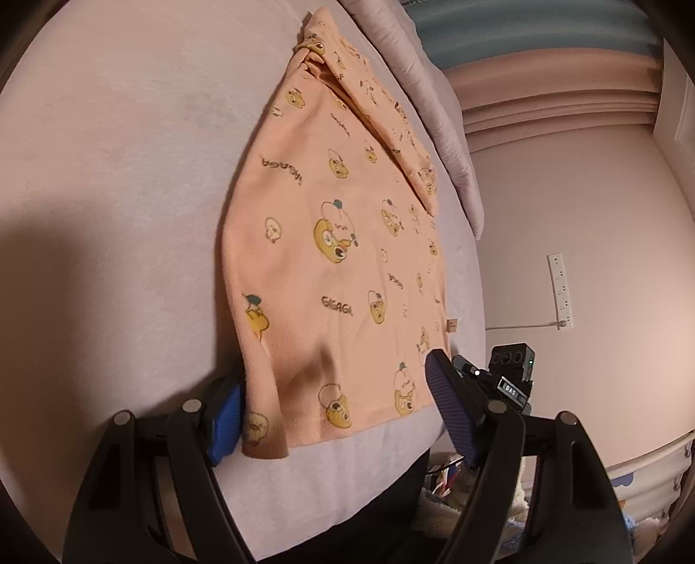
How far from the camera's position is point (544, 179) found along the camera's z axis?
1.223 metres

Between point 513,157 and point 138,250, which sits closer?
point 138,250

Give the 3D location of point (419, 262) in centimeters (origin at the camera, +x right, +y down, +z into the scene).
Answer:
(8.9, -2.7, 32.4)

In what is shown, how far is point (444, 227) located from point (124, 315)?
1.850ft

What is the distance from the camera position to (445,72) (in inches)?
40.55

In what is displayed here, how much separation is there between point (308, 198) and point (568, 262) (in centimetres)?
153.5

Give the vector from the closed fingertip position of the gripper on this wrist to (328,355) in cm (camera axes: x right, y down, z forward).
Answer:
(-1.1, 0.6, 1.5)

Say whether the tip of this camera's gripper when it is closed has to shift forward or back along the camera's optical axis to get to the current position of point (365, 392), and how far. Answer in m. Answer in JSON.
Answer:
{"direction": "forward", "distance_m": 0.042}

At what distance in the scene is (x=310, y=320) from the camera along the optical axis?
139 millimetres

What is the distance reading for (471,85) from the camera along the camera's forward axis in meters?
1.055

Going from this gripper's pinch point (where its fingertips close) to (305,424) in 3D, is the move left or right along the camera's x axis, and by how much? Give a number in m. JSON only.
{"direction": "left", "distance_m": 0.022}

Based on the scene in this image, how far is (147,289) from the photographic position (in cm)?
7.6

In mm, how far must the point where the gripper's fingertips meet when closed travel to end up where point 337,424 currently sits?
47

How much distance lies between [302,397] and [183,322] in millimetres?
68

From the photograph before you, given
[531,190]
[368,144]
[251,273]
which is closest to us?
[251,273]

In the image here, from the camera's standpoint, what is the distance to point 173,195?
3.46 inches

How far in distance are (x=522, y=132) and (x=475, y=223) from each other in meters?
1.005

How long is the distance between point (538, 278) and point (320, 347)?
1467 mm

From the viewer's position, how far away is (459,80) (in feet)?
3.423

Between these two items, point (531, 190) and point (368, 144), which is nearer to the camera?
point (368, 144)

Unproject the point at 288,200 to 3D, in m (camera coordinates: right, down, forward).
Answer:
(-0.034, -0.047, 0.141)

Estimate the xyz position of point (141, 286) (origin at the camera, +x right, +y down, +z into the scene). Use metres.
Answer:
(-0.073, 0.001, 0.074)

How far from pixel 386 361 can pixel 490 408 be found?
0.140 metres

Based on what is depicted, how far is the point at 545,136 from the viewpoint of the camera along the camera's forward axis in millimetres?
1229

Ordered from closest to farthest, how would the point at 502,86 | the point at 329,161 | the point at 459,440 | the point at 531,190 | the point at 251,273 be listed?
1. the point at 459,440
2. the point at 251,273
3. the point at 329,161
4. the point at 502,86
5. the point at 531,190

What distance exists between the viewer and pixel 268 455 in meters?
0.083
